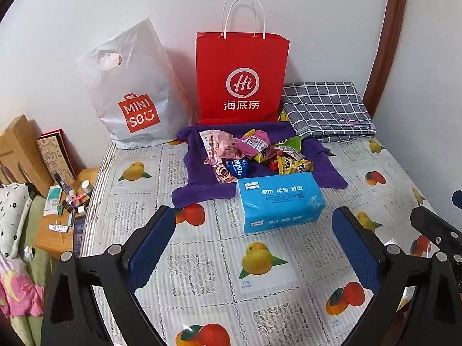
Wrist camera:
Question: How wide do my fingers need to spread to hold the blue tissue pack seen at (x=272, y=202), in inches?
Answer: Around 3.9 in.

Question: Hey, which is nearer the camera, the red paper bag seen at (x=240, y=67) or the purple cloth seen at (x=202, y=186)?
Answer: The purple cloth.

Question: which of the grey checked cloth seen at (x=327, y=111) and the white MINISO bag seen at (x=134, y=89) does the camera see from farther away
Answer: The grey checked cloth.

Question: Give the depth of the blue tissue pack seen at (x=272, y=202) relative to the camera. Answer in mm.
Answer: Around 329 mm.

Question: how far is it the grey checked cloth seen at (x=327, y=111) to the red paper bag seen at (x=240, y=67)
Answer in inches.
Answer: Around 12.9 in.

